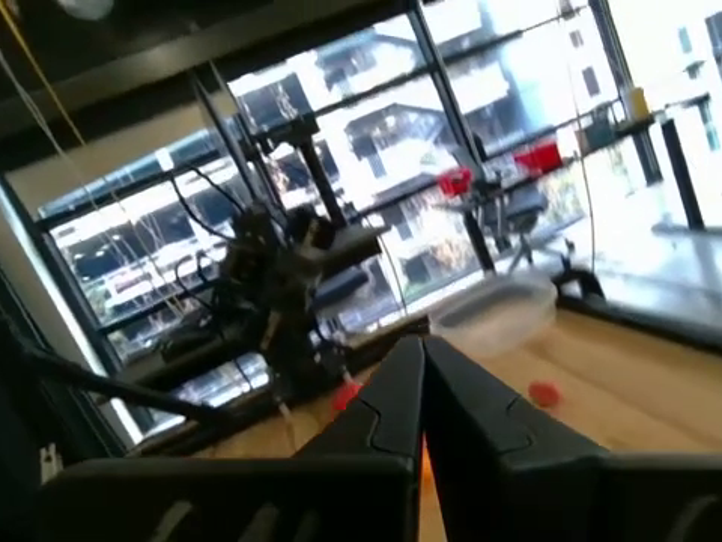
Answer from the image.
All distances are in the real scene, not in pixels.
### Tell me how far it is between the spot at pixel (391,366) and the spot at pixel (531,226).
Approx. 3.69 meters

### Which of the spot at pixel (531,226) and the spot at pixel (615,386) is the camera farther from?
The spot at pixel (531,226)

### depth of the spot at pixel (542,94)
Approx. 3.89 meters

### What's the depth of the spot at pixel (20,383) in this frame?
Approx. 0.68 meters

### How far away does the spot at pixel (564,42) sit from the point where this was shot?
Approx. 3.87 meters

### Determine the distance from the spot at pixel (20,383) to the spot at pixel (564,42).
Approx. 4.30 meters

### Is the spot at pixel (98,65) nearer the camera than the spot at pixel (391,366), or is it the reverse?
The spot at pixel (391,366)

